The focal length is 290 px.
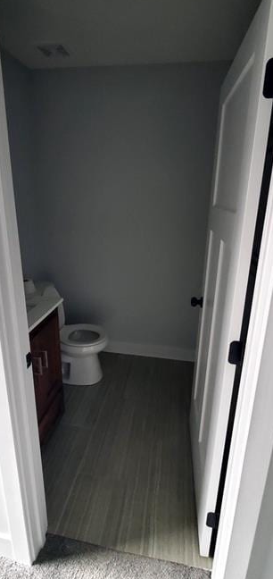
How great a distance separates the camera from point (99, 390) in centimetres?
220

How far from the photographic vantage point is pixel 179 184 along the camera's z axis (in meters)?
2.14

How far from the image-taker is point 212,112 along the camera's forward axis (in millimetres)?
1948

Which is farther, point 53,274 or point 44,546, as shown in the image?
point 53,274

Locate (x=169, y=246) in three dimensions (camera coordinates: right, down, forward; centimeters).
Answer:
(26, -34, 230)

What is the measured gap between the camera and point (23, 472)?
1111 millimetres

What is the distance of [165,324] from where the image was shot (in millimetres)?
2527

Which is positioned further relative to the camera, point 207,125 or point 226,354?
point 207,125

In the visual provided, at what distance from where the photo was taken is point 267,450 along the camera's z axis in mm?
880

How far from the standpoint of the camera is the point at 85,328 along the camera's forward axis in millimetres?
2348

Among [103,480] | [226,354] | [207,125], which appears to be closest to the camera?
[226,354]

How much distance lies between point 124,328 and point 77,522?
1.43 m

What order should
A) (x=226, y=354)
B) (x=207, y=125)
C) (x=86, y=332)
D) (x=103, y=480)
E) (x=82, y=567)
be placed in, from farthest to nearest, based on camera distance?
(x=86, y=332) → (x=207, y=125) → (x=103, y=480) → (x=82, y=567) → (x=226, y=354)

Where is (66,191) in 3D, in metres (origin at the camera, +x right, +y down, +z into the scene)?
(-0.56, -0.78, 2.31)

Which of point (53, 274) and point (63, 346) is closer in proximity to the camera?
point (63, 346)

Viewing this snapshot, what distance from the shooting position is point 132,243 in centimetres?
235

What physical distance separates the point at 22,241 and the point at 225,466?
1821mm

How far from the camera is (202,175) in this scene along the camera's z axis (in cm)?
209

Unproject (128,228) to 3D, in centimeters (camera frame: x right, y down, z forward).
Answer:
(-6, -49, 232)

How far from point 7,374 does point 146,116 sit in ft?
6.27

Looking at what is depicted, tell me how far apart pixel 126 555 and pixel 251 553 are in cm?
53

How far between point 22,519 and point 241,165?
4.82 ft

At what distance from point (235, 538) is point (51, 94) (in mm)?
2656
